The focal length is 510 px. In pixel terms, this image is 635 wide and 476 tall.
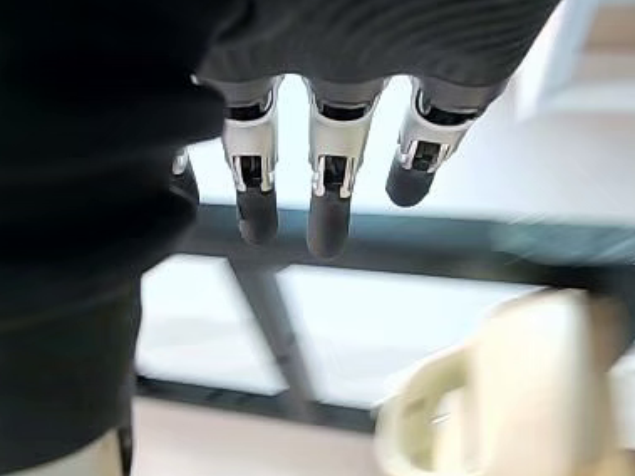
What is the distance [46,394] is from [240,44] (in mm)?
48

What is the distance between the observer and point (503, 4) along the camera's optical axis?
0.064 m

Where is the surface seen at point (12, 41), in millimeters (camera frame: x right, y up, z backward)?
(-24, 16, -40)

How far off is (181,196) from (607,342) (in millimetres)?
205

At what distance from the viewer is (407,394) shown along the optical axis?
32.6 cm

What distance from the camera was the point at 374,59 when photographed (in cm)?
7.4

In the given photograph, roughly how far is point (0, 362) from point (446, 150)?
117mm

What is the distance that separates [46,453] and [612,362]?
0.712 feet

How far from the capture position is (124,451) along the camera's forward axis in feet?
0.230

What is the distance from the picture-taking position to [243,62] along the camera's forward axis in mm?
74

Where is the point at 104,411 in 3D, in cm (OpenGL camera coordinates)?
(-2.6, -2.1, -6.0)

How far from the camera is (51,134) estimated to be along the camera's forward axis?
0.044 meters

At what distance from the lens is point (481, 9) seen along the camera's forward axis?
0.212 feet

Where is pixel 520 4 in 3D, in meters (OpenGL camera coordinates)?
(0.025, 0.029, -0.065)

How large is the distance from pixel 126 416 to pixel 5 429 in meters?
0.016

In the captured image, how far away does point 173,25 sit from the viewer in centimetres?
4.8

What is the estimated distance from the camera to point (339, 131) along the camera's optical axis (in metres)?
0.128

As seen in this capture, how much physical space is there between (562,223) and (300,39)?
0.194m
